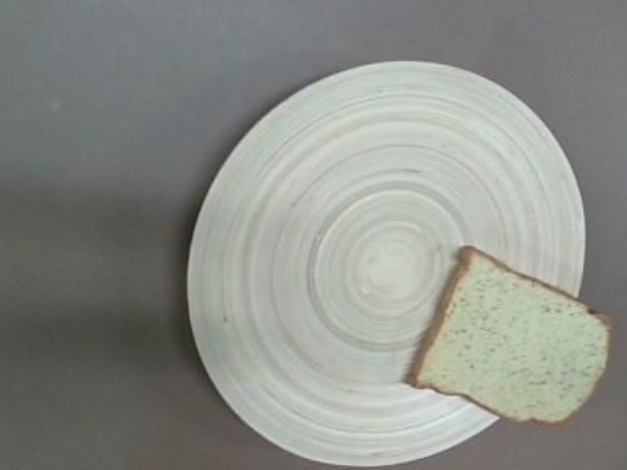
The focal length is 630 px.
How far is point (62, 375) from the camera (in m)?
0.416
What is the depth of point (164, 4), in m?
0.378
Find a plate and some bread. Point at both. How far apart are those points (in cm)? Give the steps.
Plate: at (336, 217), depth ≈ 44.7 cm
Bread: at (513, 344), depth ≈ 48.6 cm
Offset across the image ≈ 16.4 cm
Depth offset = 48.6 - 44.7 = 3.9 cm
Total distance = sqrt(offset across the image^2 + depth offset^2) = sqrt(16.4^2 + 3.9^2) = 16.9 cm
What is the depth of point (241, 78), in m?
0.407
